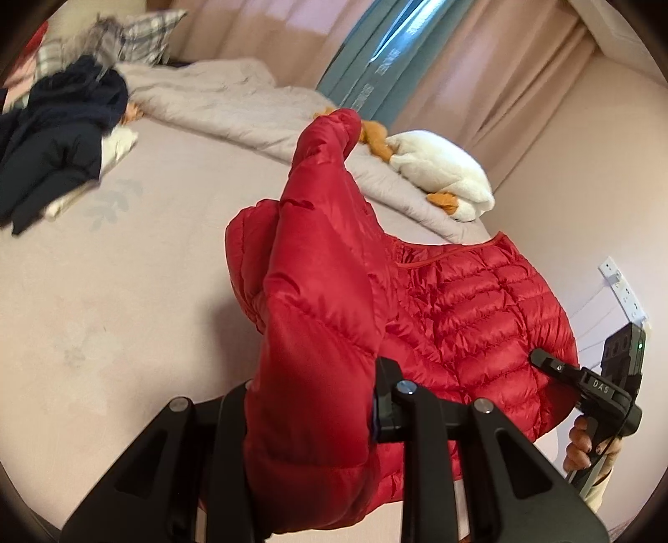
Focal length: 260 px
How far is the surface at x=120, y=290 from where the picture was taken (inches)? The depth is 9.0 in.
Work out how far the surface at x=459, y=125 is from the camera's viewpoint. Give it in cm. Somewhere near 117.0 cm.
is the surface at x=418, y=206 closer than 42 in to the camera yes
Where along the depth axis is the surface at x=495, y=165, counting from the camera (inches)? It's about 52.1 in away.
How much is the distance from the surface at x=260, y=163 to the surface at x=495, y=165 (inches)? Estimated: 59.0 in.
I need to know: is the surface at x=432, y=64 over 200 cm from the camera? no
